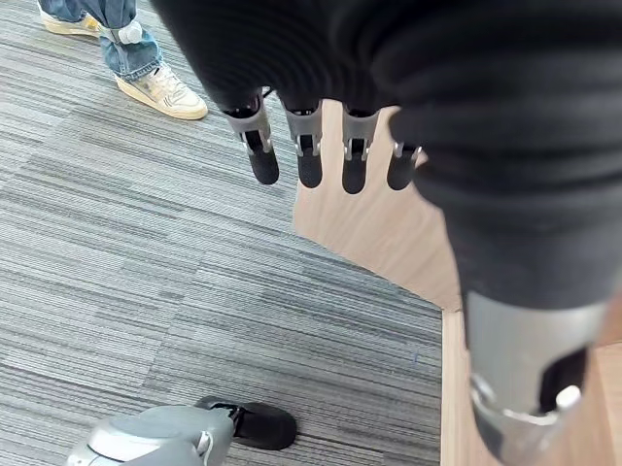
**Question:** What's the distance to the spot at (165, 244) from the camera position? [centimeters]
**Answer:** Around 61 centimeters

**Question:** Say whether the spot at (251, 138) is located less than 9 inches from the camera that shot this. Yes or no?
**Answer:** Yes

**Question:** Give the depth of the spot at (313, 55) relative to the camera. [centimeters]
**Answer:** Around 7 centimeters

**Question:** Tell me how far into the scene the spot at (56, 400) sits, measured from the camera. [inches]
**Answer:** Around 18 inches

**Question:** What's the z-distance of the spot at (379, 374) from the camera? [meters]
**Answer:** Around 0.56 meters

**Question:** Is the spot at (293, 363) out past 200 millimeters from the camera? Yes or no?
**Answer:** Yes

